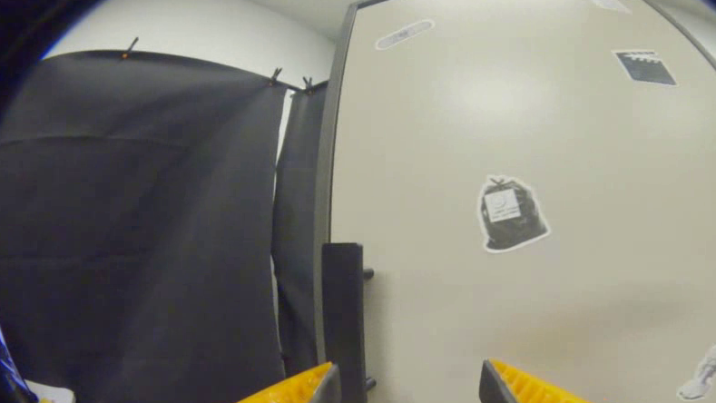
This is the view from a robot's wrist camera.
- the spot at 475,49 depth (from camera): 20 cm.
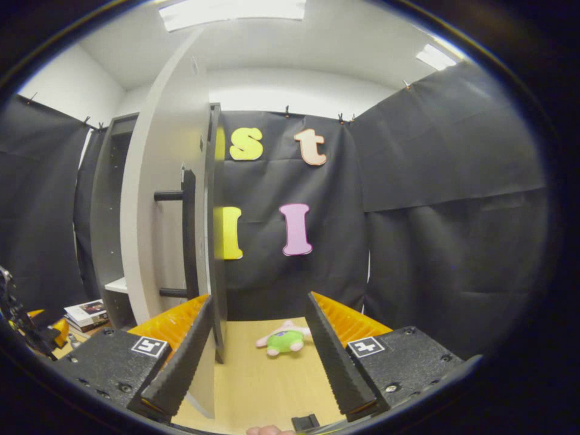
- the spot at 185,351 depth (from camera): 6 cm.
